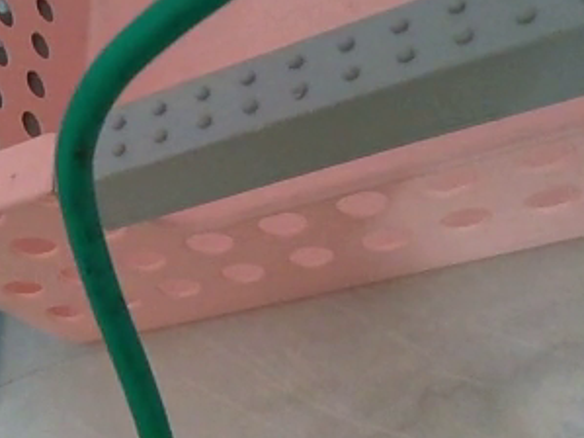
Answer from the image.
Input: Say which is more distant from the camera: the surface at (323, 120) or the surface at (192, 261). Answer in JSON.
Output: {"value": "surface at (192, 261)"}
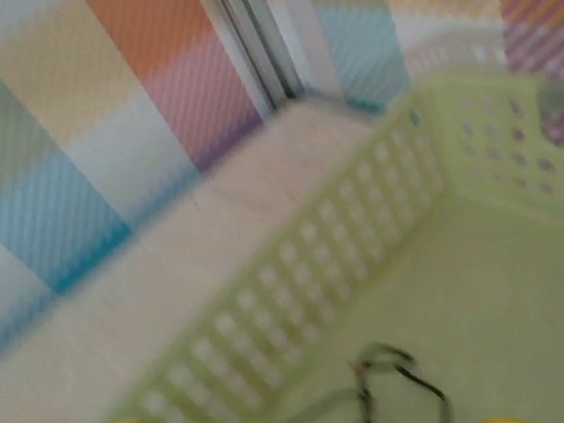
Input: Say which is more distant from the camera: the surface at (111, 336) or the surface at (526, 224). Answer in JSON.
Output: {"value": "surface at (111, 336)"}
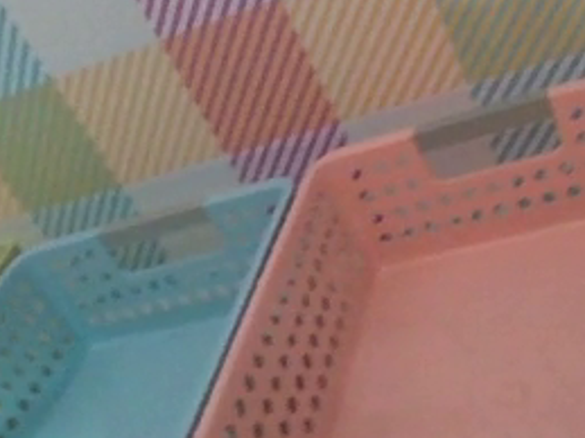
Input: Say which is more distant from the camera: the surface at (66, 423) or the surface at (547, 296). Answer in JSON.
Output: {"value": "surface at (66, 423)"}
